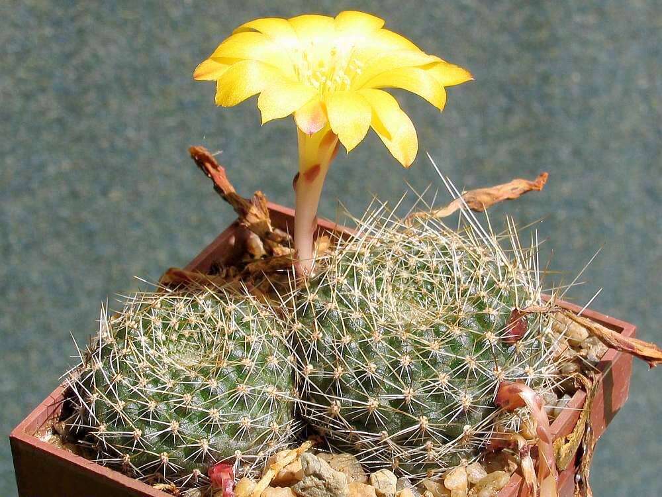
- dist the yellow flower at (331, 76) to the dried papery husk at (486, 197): 1.4 inches.
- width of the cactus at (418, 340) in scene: 1.4 inches.
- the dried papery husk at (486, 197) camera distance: 8.6 inches.
